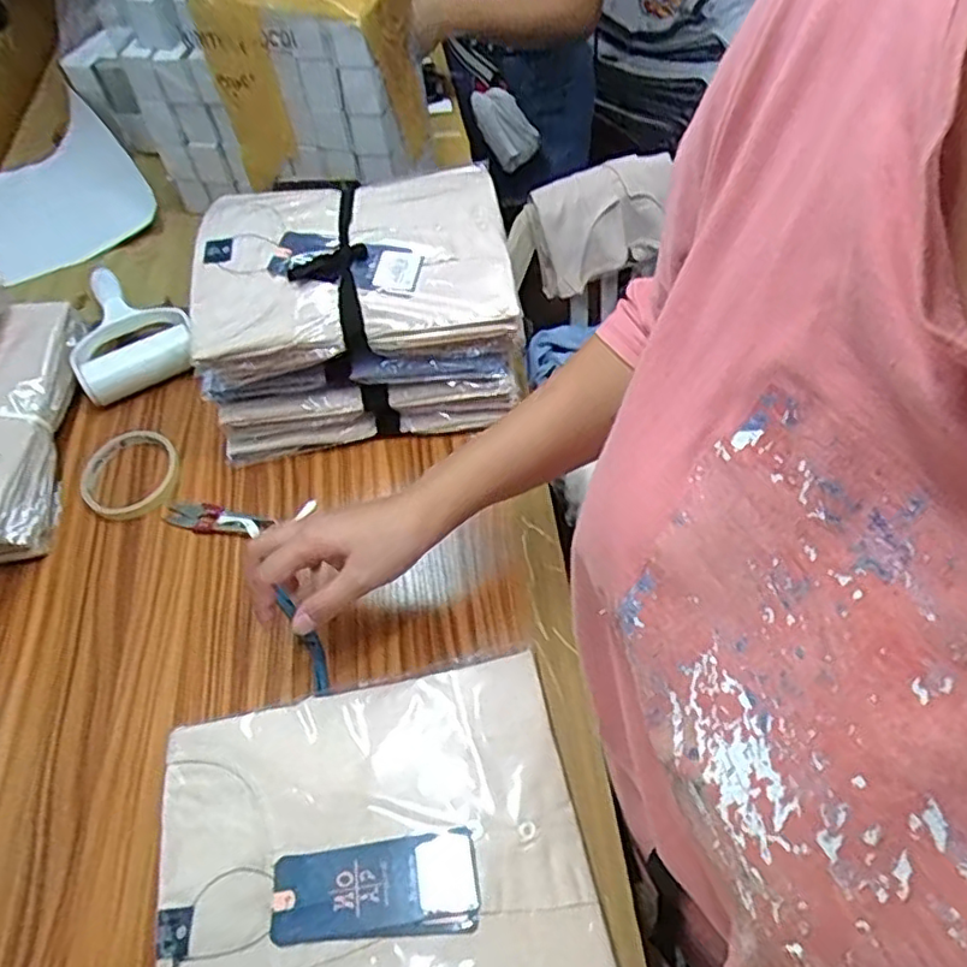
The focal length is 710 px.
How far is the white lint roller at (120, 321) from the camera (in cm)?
70.1
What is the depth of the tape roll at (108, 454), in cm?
61.7
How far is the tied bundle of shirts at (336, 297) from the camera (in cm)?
63.4
